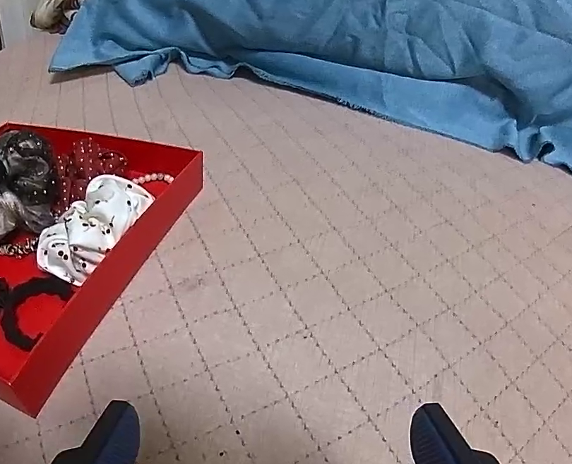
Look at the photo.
Tell me how far into the scene the point at x=412, y=159 sits, measured from the camera. Answer in inches. A rough figure will do. Reply in plain English. -> Its depth is about 17 inches.
Tell me how far into the scene the point at x=164, y=213 sits, measured from the camera. Answer in inches. A rough figure will do. Reply in plain English. -> Its depth is about 12 inches.
Tell me how far into the scene the point at x=243, y=246 sits, measured from the camera. Answer in inches. A rough figure will do. Reply in plain English. -> Its depth is about 12 inches.
Tell me how far into the scene the point at x=82, y=24 sits, measured from the camera. Answer in inches. A rough figure will do. Reply in plain English. -> Its depth is about 24 inches.
Tell me how far into the scene the point at x=453, y=171 sits, measured from the camera. Answer in inches. A rough figure will do. Reply in plain English. -> Its depth is about 17 inches.
Tell me how far into the scene the point at x=537, y=412 sits, measured from the camera. Answer in inches. A rough figure will do. Reply in plain English. -> Its depth is about 9 inches.
Can you tell how far the point at x=457, y=49 is from the camera, in inches? A rough figure will do. Reply in plain English. -> Maybe 19 inches.
So how far is the point at x=82, y=24 from the point at x=537, y=412, in inches? A rough figure will do. Reply in plain English. -> About 31 inches, straight-line.
